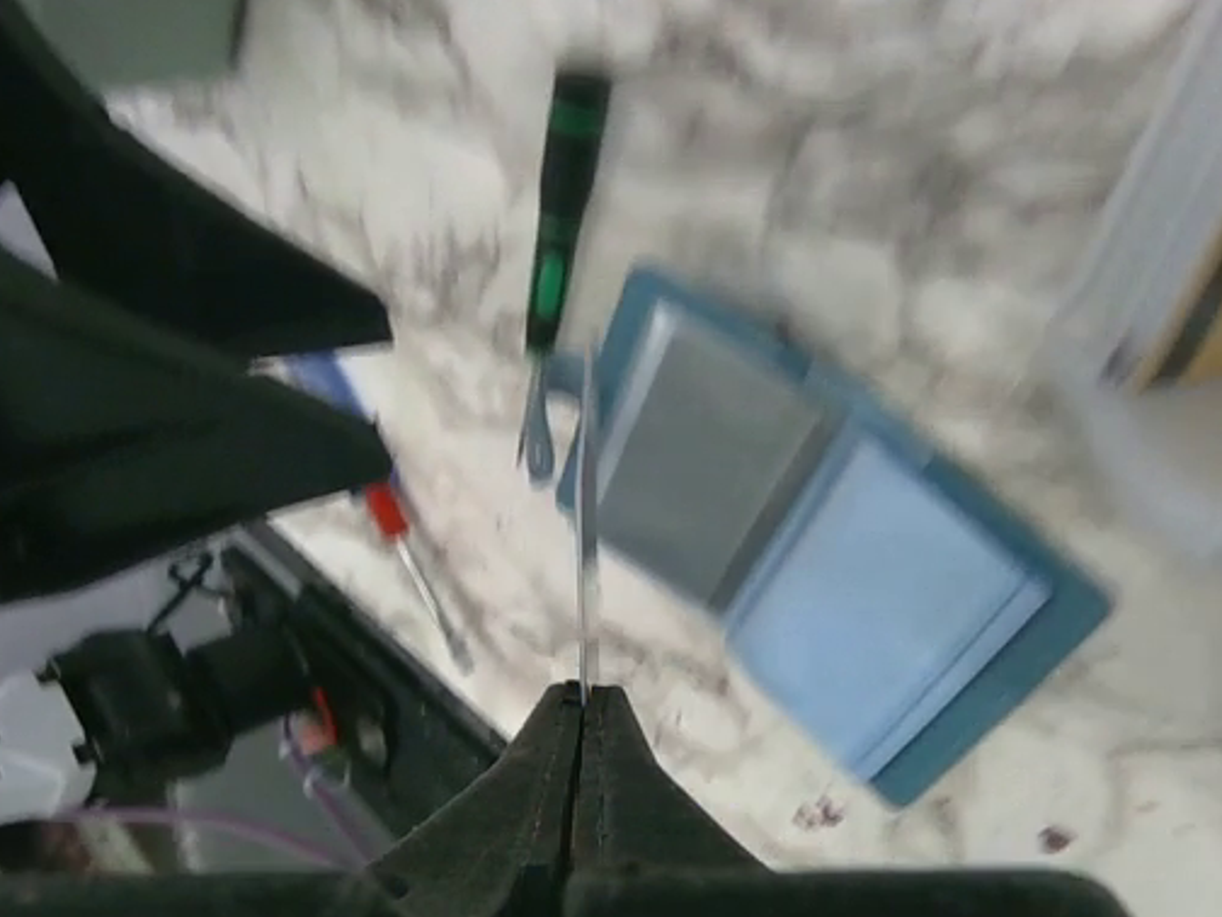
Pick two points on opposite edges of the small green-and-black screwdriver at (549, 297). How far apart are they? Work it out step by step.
True size ≈ 14.1 cm
Edges: (525, 460), (584, 71)
Size in the image = √((584 − 525)² + (460 − 71)²) = 393 px
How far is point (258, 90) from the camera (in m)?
0.435
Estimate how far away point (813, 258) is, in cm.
26.0
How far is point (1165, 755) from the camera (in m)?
0.234
